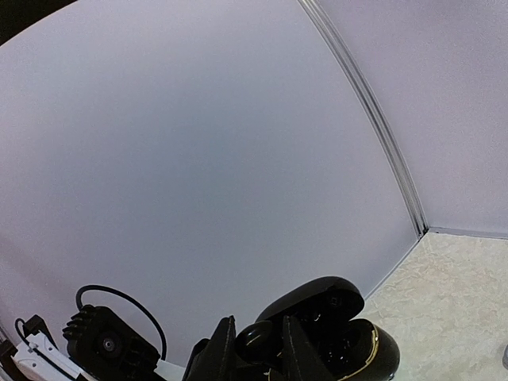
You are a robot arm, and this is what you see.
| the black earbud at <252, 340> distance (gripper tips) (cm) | 0.8 |
